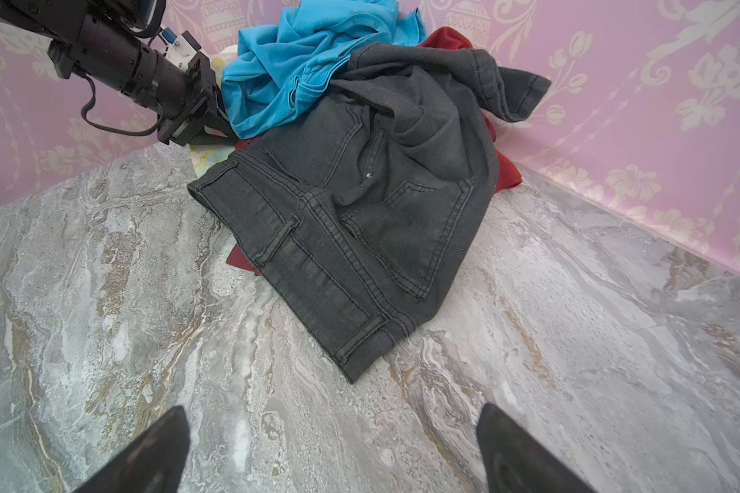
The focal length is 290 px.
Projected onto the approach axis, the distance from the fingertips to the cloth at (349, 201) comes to 24 centimeters.
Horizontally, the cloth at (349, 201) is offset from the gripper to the right.
